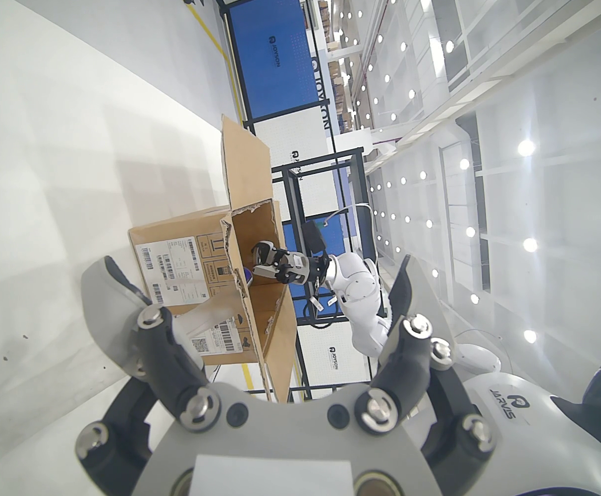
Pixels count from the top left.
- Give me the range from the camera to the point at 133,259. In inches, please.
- 13.0 in
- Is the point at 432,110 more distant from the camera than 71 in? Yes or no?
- Yes
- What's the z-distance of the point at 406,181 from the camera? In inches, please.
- 228.2 in
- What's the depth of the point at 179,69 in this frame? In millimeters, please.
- 1745 mm
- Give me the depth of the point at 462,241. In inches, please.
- 182.9 in
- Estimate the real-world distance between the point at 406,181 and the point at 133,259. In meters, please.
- 6.358 m
